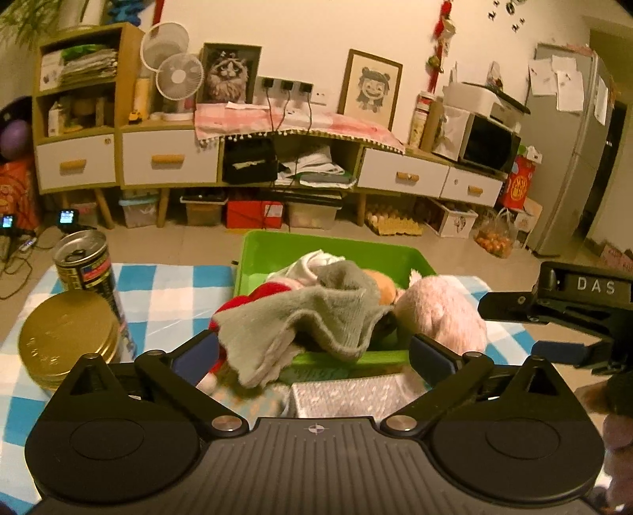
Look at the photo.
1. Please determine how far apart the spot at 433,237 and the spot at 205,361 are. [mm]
1462mm
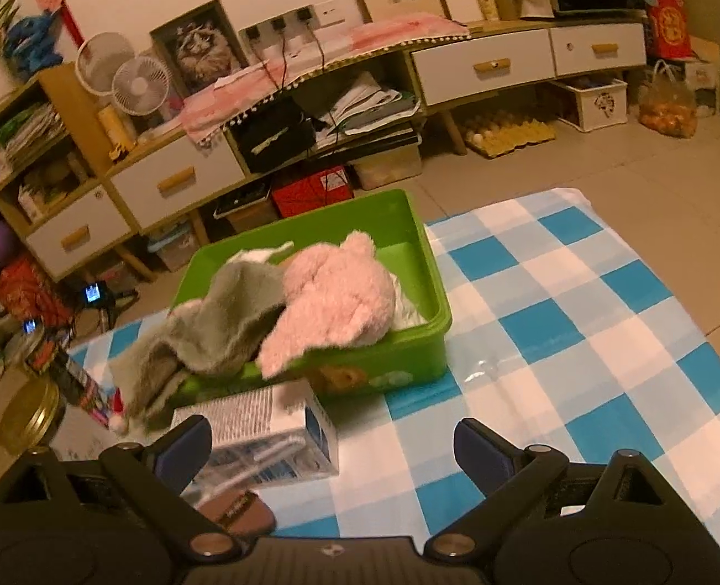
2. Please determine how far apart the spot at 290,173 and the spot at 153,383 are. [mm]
1006mm
